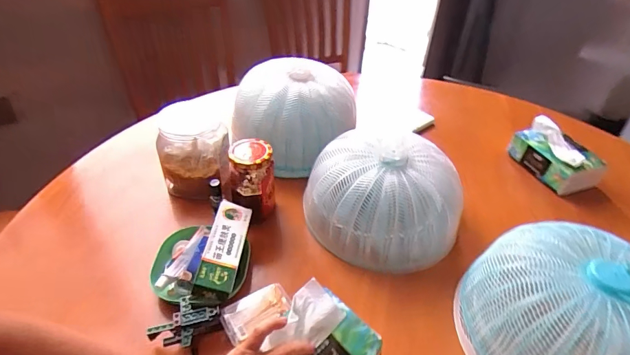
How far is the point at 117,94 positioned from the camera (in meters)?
1.448

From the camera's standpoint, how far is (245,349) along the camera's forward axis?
0.405 m

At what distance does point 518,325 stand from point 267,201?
36.5 cm

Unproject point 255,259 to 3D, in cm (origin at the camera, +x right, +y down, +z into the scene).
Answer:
(-9.6, 13.1, 64.2)

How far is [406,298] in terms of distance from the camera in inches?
21.66

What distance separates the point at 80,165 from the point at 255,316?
1.251 m

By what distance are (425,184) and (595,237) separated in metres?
0.207

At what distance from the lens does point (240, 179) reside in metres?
0.588

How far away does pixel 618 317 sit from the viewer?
1.332 ft

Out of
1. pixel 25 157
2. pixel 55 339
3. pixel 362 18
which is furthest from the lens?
pixel 362 18

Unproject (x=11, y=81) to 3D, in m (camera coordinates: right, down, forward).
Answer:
(-1.145, -0.362, 1.462)

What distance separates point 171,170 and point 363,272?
1.142 feet

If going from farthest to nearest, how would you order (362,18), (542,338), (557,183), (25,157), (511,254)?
(362,18)
(25,157)
(557,183)
(511,254)
(542,338)

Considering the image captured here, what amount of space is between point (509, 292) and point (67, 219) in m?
1.530

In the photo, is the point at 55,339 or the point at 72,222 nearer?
the point at 55,339

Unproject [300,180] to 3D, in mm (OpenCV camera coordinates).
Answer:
(-26, 5, 724)

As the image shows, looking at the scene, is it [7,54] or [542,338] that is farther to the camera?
[7,54]

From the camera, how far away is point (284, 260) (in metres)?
0.634

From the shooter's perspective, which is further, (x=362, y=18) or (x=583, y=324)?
(x=362, y=18)

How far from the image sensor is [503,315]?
44.5 centimetres

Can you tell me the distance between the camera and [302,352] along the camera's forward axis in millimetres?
429

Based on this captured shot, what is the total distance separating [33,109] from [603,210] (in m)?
1.821

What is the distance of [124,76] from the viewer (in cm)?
139.6
